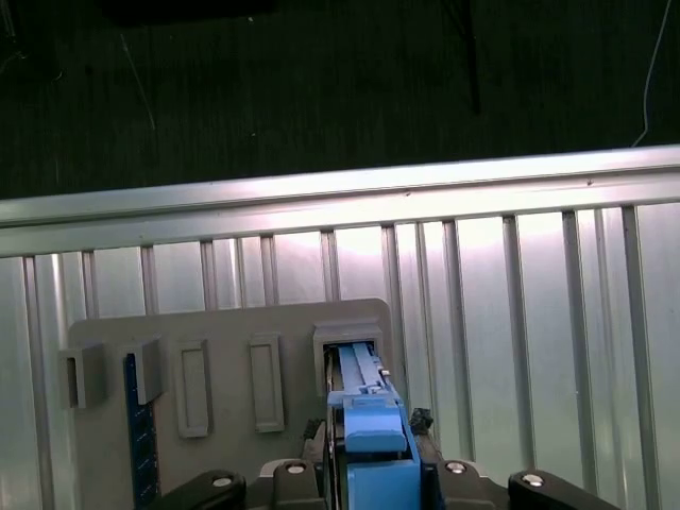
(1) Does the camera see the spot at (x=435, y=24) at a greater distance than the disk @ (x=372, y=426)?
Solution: Yep.
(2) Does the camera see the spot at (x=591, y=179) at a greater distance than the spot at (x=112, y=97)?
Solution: Nope.
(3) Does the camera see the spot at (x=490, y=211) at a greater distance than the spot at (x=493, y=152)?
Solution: Nope.
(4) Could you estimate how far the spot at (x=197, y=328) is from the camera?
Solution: 263 mm.
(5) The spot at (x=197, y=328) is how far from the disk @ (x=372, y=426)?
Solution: About 175 mm apart.
